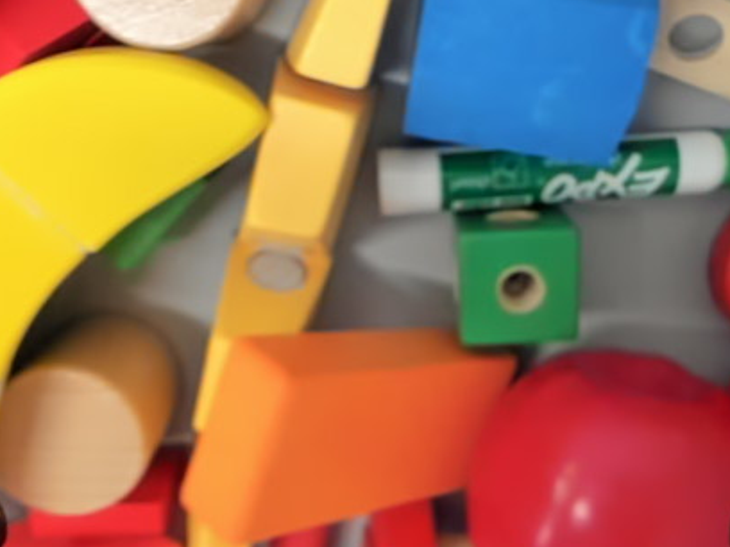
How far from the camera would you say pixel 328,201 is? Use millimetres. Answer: It's about 217 mm away.
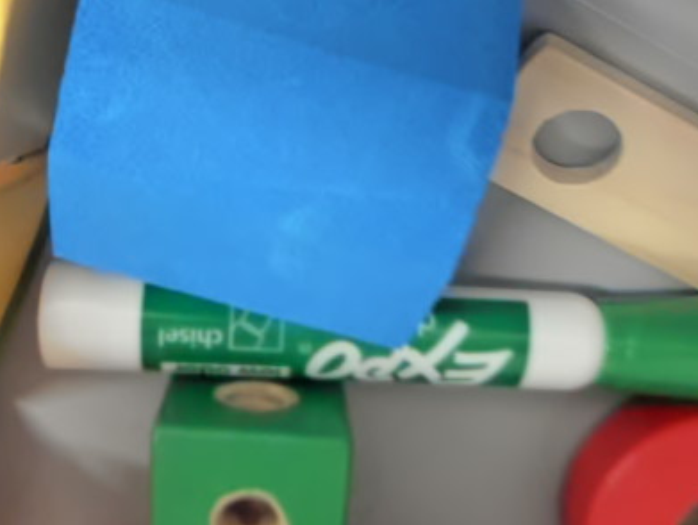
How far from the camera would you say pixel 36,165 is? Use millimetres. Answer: It's about 140 mm away.
